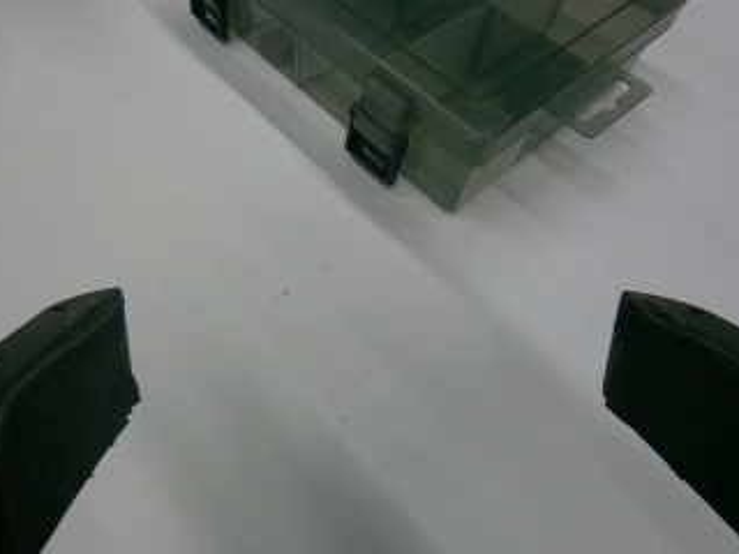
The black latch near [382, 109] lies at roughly 18.3cm from the camera.
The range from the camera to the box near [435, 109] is 16.9cm.
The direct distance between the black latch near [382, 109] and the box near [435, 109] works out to 2.2cm.
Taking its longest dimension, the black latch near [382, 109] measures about 3.8cm.
